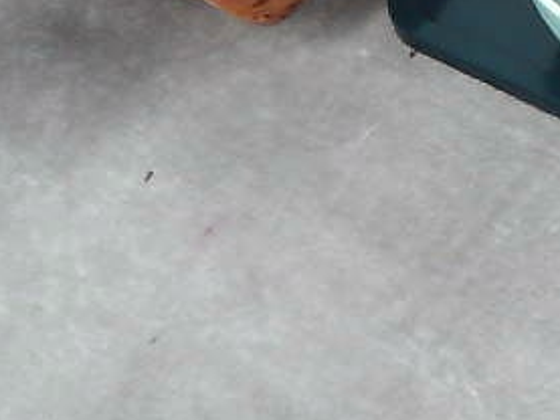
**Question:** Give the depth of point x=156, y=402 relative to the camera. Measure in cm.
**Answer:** 34cm.

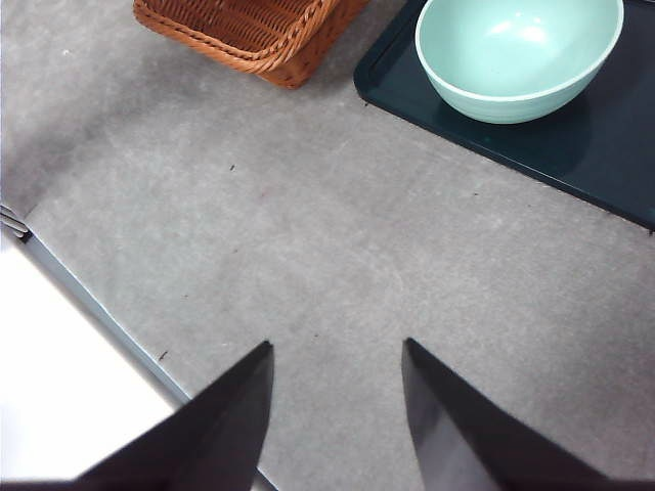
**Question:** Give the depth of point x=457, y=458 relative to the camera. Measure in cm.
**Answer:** 8cm.

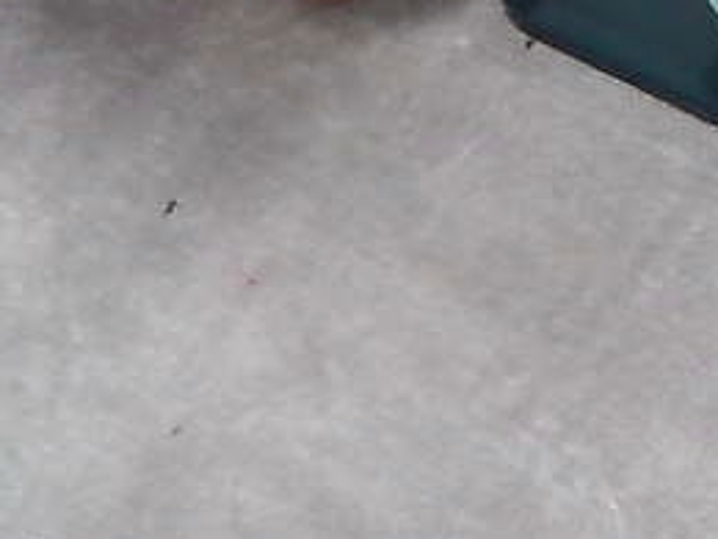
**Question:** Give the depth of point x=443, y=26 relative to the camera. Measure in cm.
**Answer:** 40cm.

